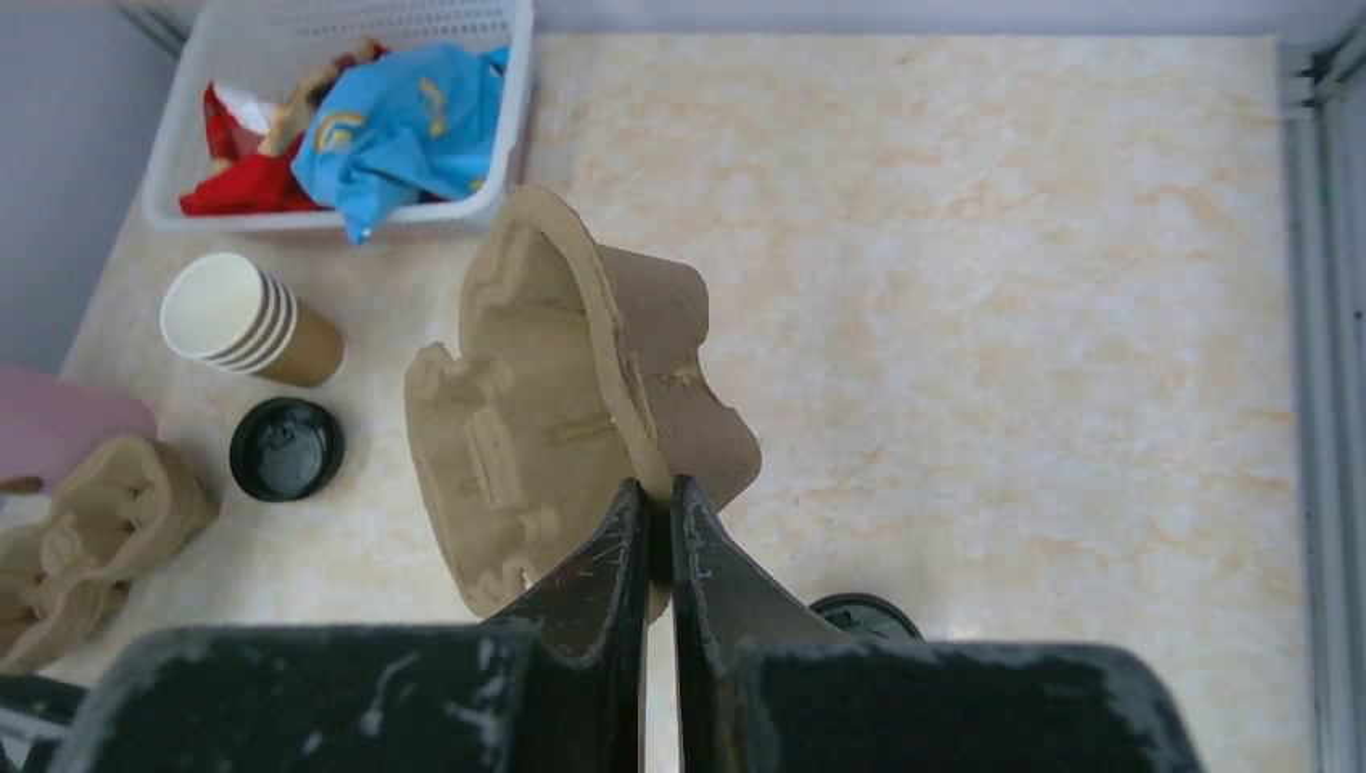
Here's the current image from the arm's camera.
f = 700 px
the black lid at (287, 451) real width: 9.9 cm.
